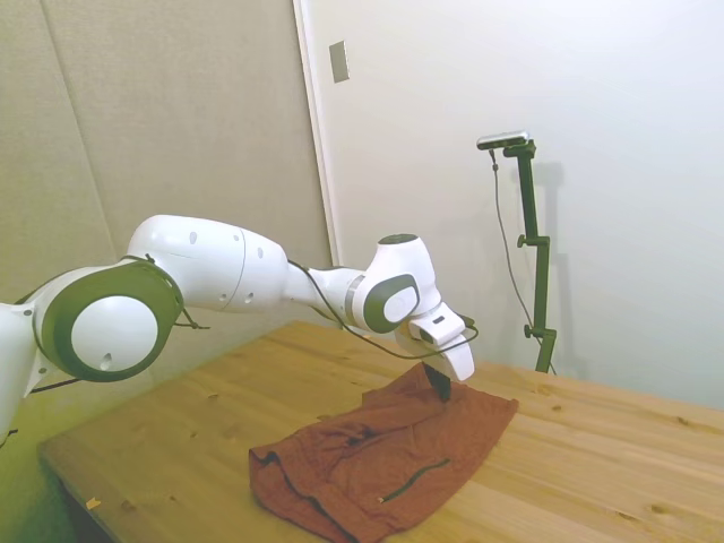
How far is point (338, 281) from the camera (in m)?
0.737
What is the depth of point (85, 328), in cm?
37.8
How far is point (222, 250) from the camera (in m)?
0.504
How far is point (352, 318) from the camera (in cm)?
70.4
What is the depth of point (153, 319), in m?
0.415
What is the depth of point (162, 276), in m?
0.447
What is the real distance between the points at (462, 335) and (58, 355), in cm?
56.2
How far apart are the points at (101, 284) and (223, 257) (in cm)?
13.4
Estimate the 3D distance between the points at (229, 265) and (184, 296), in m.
0.059
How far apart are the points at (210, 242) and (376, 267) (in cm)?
28.1
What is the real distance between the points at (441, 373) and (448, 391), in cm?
5.5
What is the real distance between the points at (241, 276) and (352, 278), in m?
0.233
